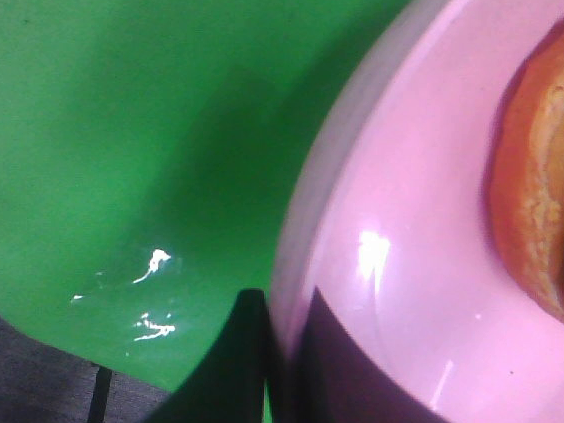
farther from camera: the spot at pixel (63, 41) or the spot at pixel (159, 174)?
spot at pixel (159, 174)
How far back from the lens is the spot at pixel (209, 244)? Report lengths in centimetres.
19.8
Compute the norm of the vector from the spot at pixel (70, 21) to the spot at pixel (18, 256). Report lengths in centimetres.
8.1
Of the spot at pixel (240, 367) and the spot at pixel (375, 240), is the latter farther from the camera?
yep
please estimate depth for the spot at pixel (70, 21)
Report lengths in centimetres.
15.5
